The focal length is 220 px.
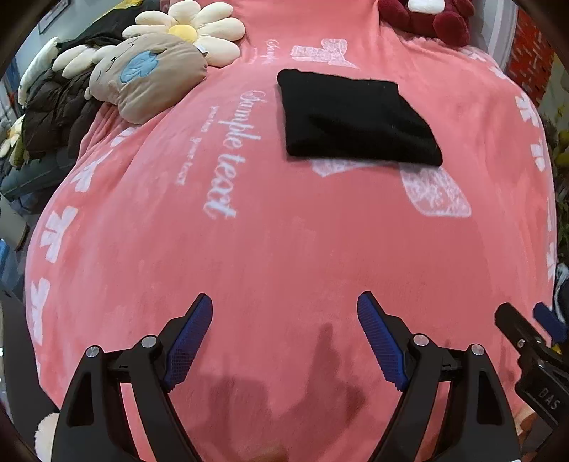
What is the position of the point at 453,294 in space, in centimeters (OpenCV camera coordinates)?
(15.4, 5.0, 15.3)

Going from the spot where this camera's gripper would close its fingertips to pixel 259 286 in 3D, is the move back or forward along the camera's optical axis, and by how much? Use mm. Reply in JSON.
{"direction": "forward", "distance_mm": 33}

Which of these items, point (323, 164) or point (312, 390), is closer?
point (312, 390)

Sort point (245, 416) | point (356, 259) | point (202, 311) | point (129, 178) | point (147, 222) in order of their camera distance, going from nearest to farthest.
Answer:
point (202, 311), point (245, 416), point (356, 259), point (147, 222), point (129, 178)

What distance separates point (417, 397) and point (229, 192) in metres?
0.21

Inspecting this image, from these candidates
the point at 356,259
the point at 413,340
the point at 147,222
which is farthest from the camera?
the point at 147,222

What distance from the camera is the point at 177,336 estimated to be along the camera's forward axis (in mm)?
75

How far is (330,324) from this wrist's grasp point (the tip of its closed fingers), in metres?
0.05

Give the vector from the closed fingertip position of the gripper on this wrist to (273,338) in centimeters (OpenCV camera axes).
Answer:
(-0.8, 3.6, 1.5)

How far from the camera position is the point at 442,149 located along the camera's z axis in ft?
0.88

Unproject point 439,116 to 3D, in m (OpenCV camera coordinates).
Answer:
(0.390, -0.310, 0.390)

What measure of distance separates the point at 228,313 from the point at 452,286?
19.7 centimetres

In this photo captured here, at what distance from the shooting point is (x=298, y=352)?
140 millimetres

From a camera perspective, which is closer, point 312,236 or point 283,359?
point 283,359

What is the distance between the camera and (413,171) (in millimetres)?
223

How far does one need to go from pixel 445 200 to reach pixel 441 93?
20.01 inches

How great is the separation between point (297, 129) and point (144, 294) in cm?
22.3

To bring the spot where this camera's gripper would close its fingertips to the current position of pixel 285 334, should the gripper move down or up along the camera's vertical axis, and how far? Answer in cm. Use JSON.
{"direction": "down", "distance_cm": 3.3}

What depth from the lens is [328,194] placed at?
0.20 metres

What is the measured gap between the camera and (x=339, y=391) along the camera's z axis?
0.411ft

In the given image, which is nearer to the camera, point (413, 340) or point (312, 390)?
point (413, 340)

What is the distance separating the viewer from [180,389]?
12.6cm

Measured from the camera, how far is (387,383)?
125mm

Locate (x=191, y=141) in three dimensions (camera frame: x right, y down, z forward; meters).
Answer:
(-0.131, -0.135, 0.268)

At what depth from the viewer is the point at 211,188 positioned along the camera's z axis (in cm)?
21.2

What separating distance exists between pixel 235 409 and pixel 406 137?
31.7 centimetres

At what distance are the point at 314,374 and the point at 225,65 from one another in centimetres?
89.2
